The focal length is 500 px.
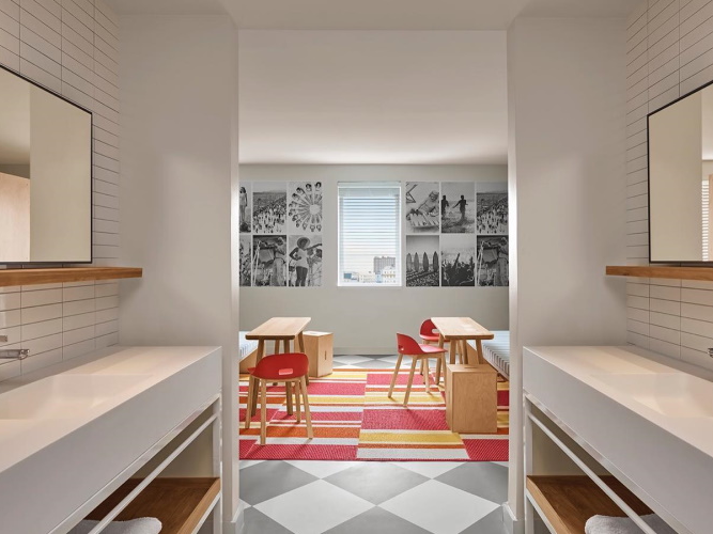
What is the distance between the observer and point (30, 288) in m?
1.92

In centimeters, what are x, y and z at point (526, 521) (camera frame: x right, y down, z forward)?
(81, 121, 234)

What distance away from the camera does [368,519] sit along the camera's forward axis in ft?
8.60

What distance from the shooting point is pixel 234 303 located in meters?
2.56

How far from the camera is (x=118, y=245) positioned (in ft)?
8.30

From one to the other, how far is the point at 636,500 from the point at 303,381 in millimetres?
2501

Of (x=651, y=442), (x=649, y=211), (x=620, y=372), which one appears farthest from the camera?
(x=649, y=211)

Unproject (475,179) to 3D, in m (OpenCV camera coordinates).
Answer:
(1.66, -1.22, 6.90)

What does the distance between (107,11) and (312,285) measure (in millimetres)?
4761

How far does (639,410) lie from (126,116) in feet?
8.36

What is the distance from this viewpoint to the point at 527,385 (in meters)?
2.36

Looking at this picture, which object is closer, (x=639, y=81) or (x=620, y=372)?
(x=620, y=372)

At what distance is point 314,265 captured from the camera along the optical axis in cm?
691

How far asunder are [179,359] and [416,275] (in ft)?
16.5

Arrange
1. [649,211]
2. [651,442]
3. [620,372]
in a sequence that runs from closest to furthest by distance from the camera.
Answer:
[651,442], [620,372], [649,211]

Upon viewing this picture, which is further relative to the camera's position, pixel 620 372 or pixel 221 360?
pixel 221 360

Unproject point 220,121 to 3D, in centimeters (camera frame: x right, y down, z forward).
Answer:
(-67, -72, 248)

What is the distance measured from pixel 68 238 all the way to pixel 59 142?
1.28ft

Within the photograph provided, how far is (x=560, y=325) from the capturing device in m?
2.48

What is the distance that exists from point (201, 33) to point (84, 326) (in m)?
1.51

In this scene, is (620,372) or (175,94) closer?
(620,372)

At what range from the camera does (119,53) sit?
8.26ft

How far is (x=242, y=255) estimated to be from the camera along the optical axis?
274 inches
